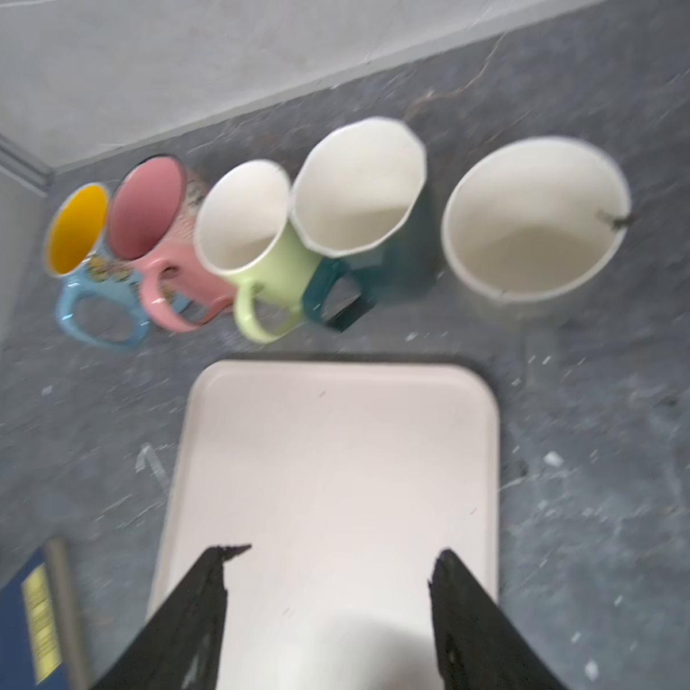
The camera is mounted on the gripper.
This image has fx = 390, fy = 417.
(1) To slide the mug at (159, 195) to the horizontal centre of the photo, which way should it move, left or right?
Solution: Right.
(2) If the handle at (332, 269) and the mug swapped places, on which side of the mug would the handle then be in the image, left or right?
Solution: Left.
